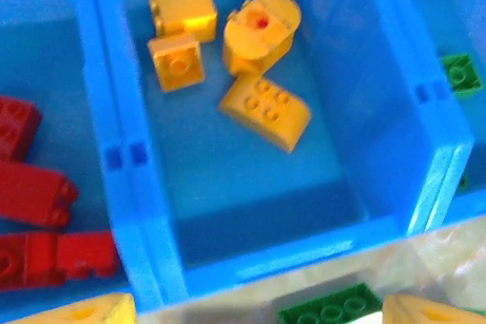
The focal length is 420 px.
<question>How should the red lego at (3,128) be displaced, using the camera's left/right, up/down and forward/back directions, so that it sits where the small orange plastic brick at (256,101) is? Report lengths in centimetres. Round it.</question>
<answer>right by 16; up by 2; forward by 3</answer>
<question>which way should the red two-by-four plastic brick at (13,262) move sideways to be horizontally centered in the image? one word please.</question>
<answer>right</answer>
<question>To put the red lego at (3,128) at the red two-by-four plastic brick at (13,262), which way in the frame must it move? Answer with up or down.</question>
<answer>down</answer>
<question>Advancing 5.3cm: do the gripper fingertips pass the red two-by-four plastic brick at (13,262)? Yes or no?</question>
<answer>no</answer>
